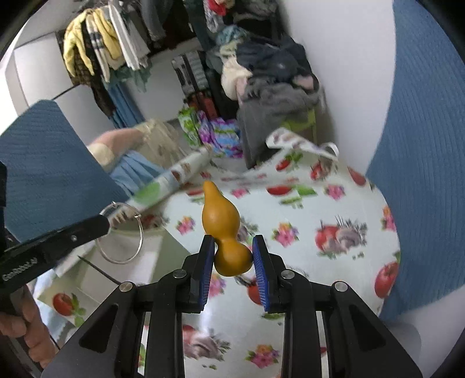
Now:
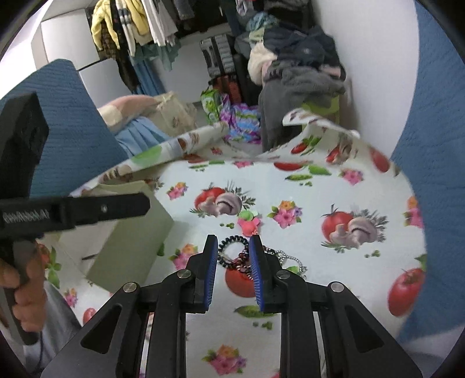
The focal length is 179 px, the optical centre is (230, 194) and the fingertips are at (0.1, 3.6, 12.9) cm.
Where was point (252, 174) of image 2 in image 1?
[250, 202]
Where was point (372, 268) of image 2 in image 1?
[359, 265]
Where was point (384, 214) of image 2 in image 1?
[364, 221]
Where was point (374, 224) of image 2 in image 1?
[357, 231]
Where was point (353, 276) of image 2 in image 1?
[345, 274]
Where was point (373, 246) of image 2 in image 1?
[358, 249]
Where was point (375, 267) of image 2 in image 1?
[361, 264]
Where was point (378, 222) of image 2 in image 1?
[360, 229]
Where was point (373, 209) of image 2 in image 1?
[355, 218]
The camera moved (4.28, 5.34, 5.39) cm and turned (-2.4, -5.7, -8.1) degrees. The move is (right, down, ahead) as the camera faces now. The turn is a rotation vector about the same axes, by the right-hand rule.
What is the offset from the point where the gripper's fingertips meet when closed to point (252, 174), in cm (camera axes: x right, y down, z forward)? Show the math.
In image 1: (250, 202)
Lens distortion: small
With the camera's turn undone = (250, 202) rotated by (2.4, 5.7, 8.1) degrees = (267, 199)
Disparity in y = 199 - 174 = 25 px
Pixels from centre = 199 - 194 = 5 px
Depth = (focal length * move down - pixels from centre * move ahead) / disparity = (179 * 5.34 - 5 * 5.39) / 25 = (955.86 - 26.95) / 25 = 928.91 / 25 = 37.2 cm
Right of the camera = (x - centre x) * depth / focal length = (252 - 230) * 37.2 / 179 = 4.6 cm
Down from the camera = (y - centre y) * depth / focal length = (174 - 194) * 37.2 / 179 = -4.2 cm
From the fingertips = (right, down, depth) - fingertips = (4.6, -4.2, 37.2) - (0.1, 3.6, 12.9) = (4.5, -7.8, 24.3) cm
Between the fingers? no
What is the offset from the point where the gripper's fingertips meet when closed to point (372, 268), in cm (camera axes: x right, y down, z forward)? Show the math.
In image 1: (359, 265)
Lens distortion: too large to triangulate
Estimated depth ~ 17.8 cm
Right of the camera ~ 20.0 cm
Down from the camera ~ 10.5 cm
From the fingertips = (right, down, depth) - fingertips = (20.0, 10.5, 17.8) - (0.1, 3.6, 12.9) = (19.9, 6.9, 4.9) cm
Between the fingers? no
